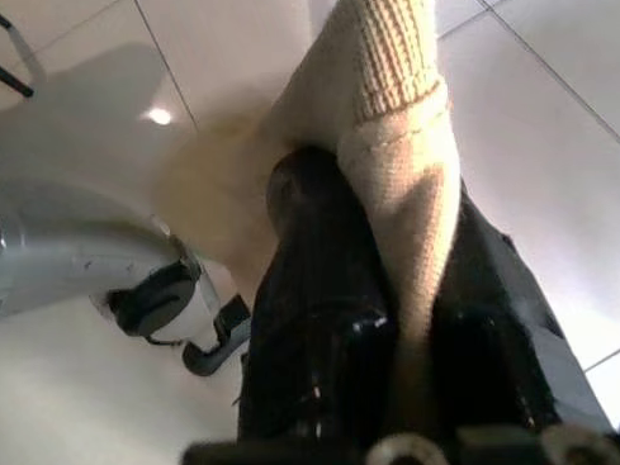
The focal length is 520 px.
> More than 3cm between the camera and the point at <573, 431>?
yep
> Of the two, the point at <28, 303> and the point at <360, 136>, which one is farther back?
the point at <28, 303>
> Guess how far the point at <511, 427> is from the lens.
6.4cm
